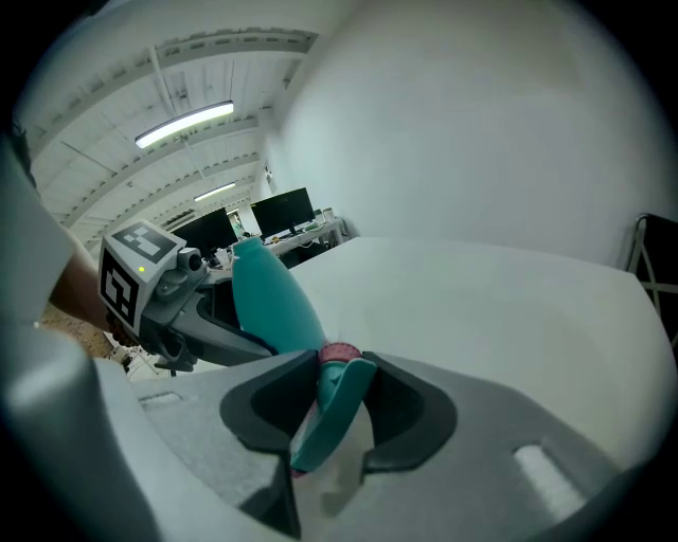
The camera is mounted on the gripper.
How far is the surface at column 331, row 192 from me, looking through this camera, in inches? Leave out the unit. 68.1
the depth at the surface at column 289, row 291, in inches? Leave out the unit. 5.1
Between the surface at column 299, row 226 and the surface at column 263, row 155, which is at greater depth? surface at column 263, row 155
